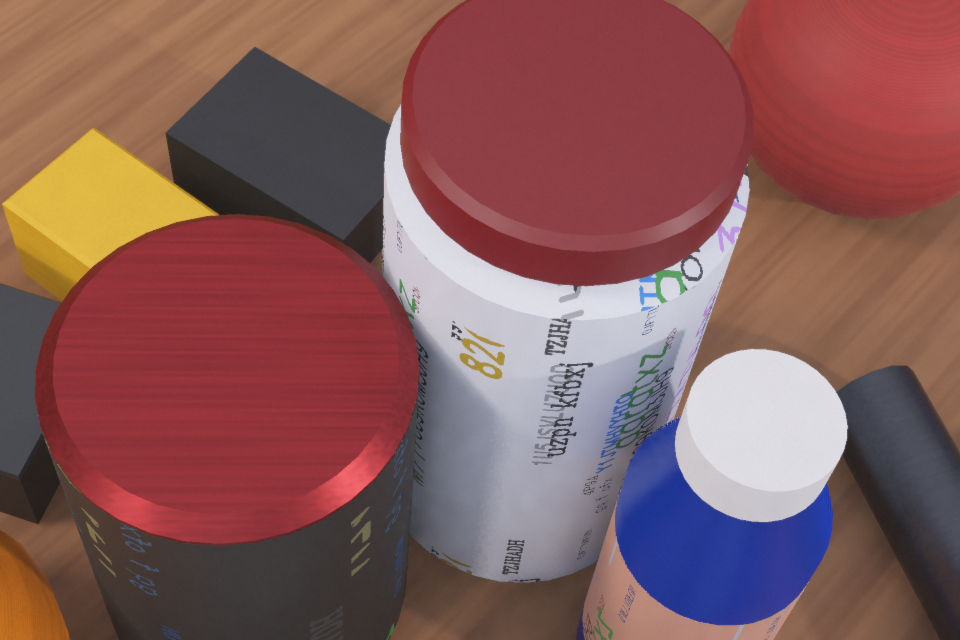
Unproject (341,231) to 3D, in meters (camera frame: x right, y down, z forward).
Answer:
(-0.037, -0.024, 0.422)

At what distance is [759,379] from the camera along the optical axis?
29.5cm

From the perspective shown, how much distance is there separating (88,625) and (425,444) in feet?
0.336

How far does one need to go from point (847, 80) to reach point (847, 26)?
0.047ft

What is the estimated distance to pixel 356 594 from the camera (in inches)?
13.11

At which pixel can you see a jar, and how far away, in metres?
[555, 260], 0.277 metres

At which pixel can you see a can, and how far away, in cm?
[236, 432], 29.3 cm

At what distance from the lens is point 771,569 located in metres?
0.305

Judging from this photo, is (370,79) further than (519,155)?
Yes

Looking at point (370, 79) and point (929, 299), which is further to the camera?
point (370, 79)

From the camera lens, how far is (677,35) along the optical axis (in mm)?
300

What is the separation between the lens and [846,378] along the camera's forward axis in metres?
0.438

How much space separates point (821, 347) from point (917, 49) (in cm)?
8.7

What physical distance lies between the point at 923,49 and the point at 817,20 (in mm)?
28

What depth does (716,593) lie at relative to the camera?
0.309 meters

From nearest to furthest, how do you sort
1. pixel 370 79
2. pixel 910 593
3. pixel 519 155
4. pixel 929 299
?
pixel 519 155 < pixel 910 593 < pixel 929 299 < pixel 370 79

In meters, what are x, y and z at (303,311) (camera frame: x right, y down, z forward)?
(-0.035, -0.002, 0.308)

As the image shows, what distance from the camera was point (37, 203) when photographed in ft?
1.340

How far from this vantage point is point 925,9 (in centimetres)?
41.0
